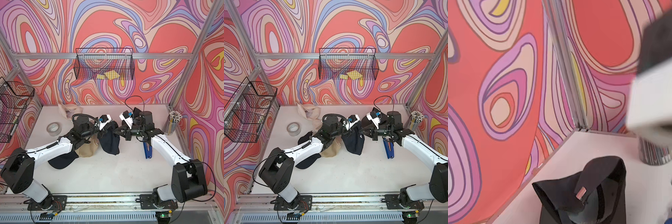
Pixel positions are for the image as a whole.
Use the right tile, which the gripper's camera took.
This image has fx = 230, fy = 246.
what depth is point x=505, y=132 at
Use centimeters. about 59.3 cm
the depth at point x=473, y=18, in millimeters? about 536 mm
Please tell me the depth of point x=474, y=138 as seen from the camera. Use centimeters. about 53.2 cm
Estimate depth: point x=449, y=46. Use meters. about 0.496 m
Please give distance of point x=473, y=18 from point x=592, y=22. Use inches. about 11.8 in
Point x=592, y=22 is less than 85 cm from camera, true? yes
